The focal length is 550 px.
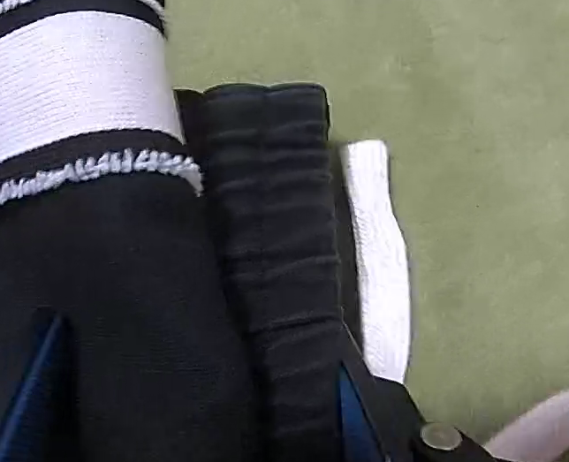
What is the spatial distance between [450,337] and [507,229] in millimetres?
33

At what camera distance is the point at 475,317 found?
130mm

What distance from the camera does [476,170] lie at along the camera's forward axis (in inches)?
5.81

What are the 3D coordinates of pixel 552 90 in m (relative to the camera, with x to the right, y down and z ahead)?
(0.085, -0.041, 0.151)

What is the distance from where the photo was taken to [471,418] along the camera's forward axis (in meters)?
0.119

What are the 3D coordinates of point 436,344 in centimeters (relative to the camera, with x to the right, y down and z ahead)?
(3.8, 2.8, 13.0)

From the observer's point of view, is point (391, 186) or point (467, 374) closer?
point (467, 374)

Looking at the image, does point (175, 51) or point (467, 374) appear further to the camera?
point (175, 51)

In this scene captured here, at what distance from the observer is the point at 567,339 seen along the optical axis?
0.393 feet

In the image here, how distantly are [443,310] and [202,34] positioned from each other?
141mm

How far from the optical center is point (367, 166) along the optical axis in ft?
0.490

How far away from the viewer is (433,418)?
122 millimetres

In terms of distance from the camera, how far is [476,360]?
12.5cm

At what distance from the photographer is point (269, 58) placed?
18.9 centimetres

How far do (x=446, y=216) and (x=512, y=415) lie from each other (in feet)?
0.183

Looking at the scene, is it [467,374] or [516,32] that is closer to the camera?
[467,374]
